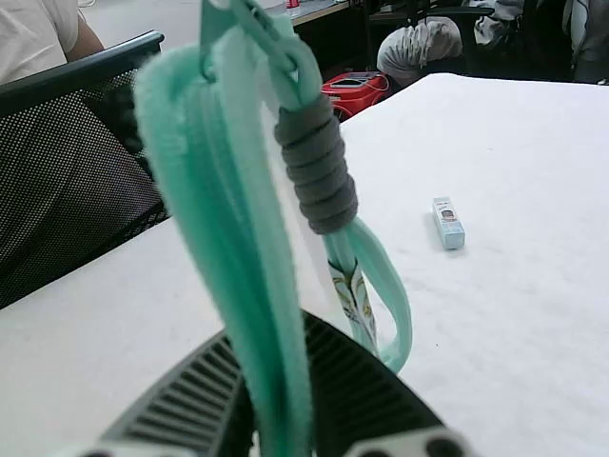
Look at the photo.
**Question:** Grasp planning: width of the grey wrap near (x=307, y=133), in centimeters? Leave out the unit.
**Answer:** 1.6

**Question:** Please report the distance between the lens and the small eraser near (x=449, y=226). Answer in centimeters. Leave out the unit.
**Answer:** 31.4

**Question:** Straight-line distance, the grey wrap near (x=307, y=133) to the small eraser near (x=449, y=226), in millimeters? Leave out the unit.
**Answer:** 231

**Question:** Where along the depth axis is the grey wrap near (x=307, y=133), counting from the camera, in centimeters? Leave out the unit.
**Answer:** 10.9

